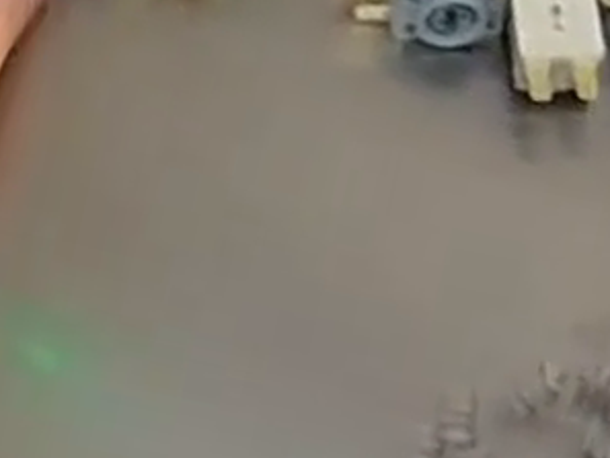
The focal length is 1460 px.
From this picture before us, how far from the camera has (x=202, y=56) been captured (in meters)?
0.494

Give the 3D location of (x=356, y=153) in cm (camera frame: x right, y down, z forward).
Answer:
(1.7, -2.5, 47.4)

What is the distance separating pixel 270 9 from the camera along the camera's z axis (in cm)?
50.3

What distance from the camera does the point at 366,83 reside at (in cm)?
48.9

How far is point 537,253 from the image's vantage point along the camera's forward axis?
44.5 centimetres

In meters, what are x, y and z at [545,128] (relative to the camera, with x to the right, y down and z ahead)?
(0.079, -0.033, 0.477)

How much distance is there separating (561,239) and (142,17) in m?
0.162

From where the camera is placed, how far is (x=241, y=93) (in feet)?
1.597

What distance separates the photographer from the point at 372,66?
49.1cm

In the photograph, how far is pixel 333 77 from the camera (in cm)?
49.0

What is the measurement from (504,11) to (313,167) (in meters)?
0.080

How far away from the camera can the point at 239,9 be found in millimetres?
503

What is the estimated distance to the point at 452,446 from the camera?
39.3 cm

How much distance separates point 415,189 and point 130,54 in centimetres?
10.7

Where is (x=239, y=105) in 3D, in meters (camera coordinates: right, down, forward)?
(-0.021, -0.040, 0.484)

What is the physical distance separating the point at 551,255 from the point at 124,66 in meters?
0.155
